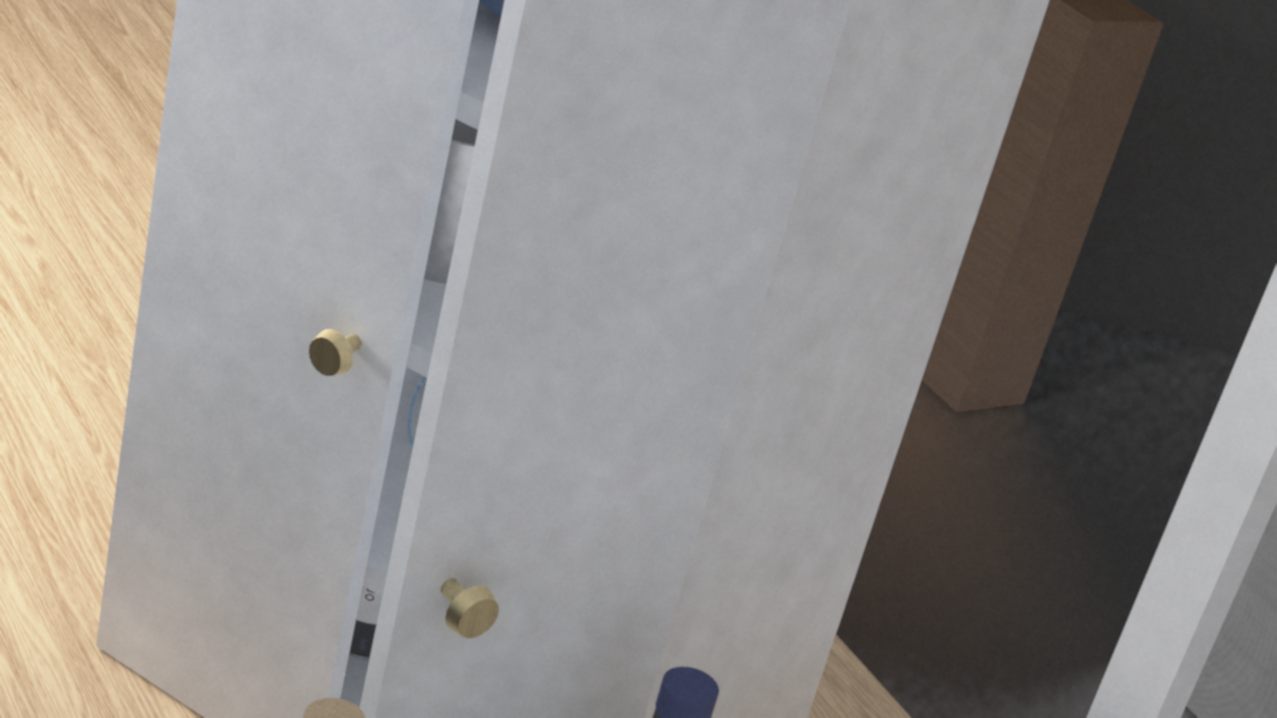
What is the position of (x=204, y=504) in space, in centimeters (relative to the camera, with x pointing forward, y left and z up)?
(138.4, 27.9, -9.3)

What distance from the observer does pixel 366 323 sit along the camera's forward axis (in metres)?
1.258

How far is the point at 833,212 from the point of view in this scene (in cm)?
115.7

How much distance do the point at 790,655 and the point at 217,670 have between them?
38.6 cm

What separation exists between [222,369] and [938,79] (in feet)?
1.553

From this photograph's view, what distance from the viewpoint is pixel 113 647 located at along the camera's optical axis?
148.1cm

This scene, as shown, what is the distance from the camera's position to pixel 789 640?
1.457 m

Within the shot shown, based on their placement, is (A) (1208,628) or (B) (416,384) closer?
(B) (416,384)

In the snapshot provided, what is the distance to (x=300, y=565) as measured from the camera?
1354 millimetres

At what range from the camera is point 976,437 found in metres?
3.461

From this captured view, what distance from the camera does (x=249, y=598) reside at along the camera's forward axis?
1.389m

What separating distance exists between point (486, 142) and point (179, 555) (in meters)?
0.567

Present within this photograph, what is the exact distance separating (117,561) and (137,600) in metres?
0.029

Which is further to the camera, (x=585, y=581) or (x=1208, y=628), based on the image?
(x=1208, y=628)

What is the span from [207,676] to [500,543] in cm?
42.7

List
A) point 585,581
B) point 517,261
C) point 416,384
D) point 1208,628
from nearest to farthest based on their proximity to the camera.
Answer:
point 517,261 < point 585,581 < point 416,384 < point 1208,628

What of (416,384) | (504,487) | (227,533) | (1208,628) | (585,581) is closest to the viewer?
(504,487)

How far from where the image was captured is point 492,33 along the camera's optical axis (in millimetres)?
1269

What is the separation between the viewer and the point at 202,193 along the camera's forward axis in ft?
4.252

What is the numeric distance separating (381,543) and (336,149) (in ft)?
0.899

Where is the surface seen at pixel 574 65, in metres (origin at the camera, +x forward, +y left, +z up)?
(0.947, 0.028, 0.129)

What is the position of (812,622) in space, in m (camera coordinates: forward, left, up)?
(1.486, -0.120, -0.182)
